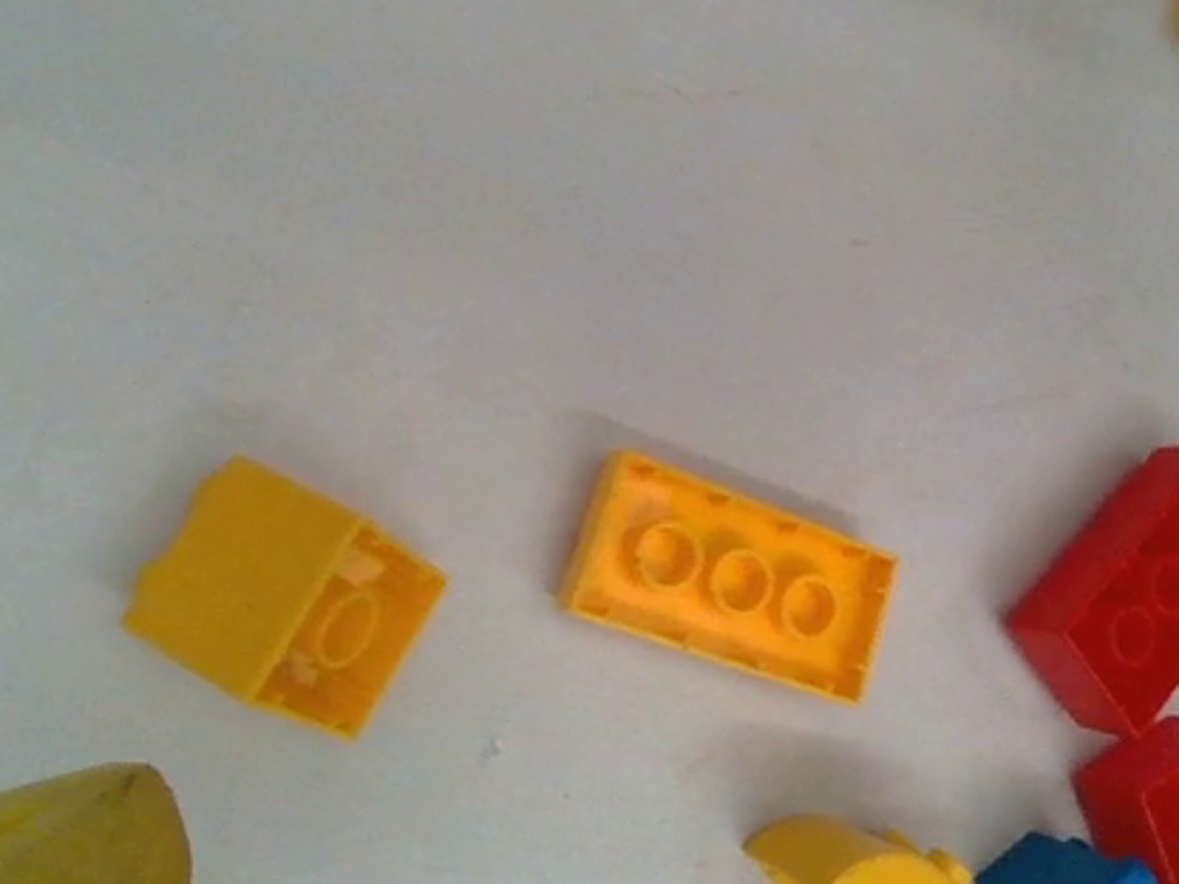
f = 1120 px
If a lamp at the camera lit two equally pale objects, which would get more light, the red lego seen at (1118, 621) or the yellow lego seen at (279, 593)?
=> The yellow lego.
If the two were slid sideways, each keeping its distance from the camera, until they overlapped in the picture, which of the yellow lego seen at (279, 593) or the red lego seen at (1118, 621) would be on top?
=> The yellow lego.
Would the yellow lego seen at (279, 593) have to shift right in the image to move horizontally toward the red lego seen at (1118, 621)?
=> Yes.
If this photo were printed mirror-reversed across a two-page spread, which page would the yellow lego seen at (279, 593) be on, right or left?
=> Right.
